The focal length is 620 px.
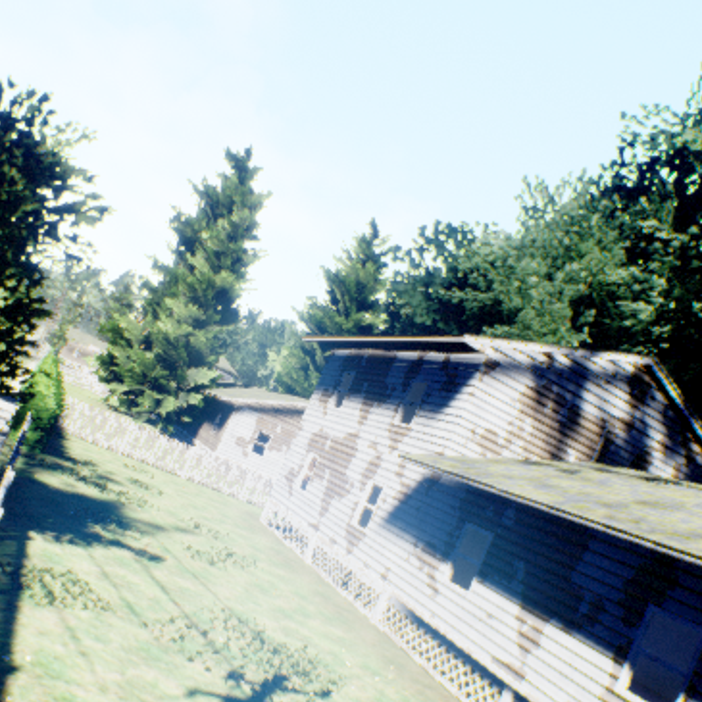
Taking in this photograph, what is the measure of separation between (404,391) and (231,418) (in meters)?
20.3

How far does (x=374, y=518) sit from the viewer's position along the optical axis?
60.8ft

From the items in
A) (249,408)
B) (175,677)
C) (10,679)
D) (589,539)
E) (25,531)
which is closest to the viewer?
(10,679)

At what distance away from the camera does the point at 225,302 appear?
145 ft

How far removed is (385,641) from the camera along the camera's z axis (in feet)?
49.9

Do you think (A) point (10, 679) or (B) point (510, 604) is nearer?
(A) point (10, 679)

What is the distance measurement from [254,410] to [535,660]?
28697 mm

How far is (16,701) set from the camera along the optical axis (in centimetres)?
583

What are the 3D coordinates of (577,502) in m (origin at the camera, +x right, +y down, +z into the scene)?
(4.32, 3.01, 12.34)

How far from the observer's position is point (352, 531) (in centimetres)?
1916

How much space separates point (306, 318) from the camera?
4991 centimetres

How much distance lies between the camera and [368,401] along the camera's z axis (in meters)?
22.1

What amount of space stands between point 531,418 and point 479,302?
18217 millimetres

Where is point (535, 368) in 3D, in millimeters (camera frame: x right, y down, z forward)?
(5177, 609, 18534)

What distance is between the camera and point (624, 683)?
1053cm

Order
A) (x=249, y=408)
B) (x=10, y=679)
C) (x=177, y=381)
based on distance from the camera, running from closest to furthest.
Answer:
(x=10, y=679)
(x=249, y=408)
(x=177, y=381)

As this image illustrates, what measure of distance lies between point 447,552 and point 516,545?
217cm

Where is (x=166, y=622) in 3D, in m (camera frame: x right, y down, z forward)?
(-3.17, 4.67, 9.85)

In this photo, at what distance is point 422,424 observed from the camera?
18.8 meters

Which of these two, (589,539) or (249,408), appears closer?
(589,539)

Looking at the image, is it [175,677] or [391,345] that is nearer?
[175,677]

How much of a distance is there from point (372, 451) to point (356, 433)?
59.3 inches

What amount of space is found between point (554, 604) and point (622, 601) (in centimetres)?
140
